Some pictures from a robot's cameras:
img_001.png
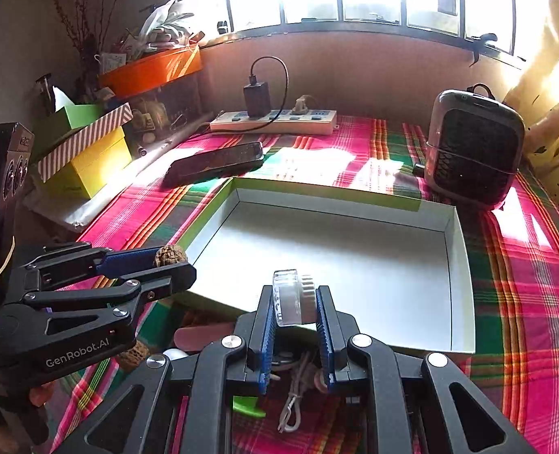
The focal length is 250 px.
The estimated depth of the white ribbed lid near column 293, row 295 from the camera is 103 mm.
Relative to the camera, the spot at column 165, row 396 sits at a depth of 55 mm.
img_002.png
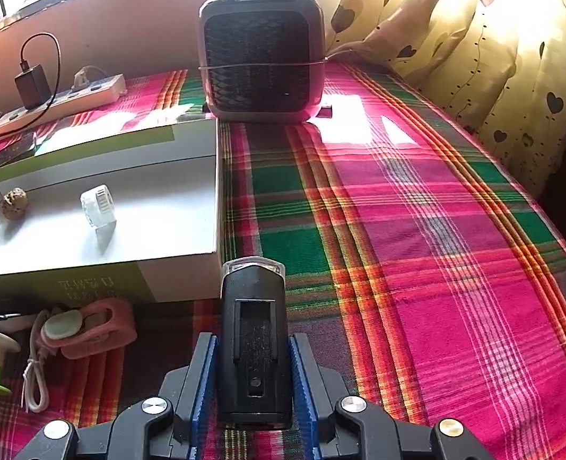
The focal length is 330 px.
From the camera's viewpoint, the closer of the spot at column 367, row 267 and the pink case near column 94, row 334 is the pink case near column 94, row 334.
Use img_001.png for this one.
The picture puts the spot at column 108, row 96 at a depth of 459 mm.
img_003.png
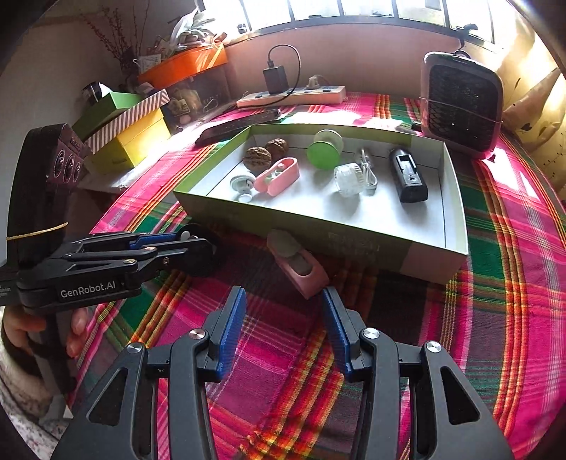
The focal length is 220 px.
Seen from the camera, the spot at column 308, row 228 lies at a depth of 137 mm.
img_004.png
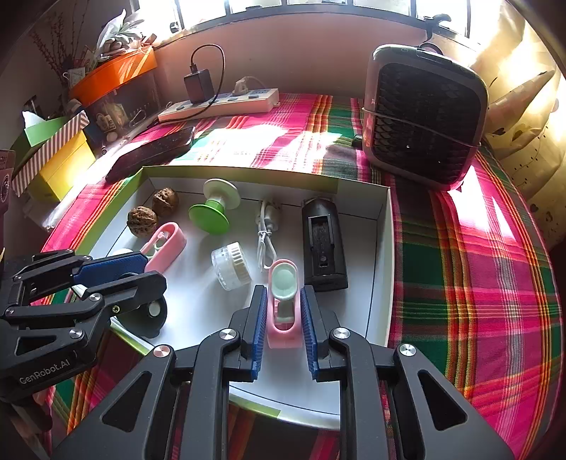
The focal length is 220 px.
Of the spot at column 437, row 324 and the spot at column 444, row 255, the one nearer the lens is the spot at column 437, row 324.
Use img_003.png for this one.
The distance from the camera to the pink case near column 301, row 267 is 133 mm.
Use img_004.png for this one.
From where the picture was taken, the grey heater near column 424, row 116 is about 131 mm away.
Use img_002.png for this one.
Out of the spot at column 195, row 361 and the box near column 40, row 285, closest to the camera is the spot at column 195, row 361.
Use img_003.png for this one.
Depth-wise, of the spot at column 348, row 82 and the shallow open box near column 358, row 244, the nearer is the shallow open box near column 358, row 244.
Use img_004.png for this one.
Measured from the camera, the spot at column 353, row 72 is 347 mm away.
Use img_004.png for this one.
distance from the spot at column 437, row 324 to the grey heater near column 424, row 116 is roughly 160 mm
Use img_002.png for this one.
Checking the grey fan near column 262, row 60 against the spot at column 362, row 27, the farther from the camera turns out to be the spot at column 362, row 27.
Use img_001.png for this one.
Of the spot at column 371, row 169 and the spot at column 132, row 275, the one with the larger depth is the spot at column 371, row 169.
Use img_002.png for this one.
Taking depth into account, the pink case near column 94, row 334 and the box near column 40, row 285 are 46 mm apart.
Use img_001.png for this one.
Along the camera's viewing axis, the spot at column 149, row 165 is 449 mm out.
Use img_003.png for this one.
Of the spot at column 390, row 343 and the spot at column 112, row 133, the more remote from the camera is the spot at column 112, row 133.
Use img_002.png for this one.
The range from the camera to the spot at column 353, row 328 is 156 mm.
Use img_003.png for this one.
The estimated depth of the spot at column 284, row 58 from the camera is 462 mm.
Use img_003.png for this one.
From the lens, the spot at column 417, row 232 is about 146 mm away.
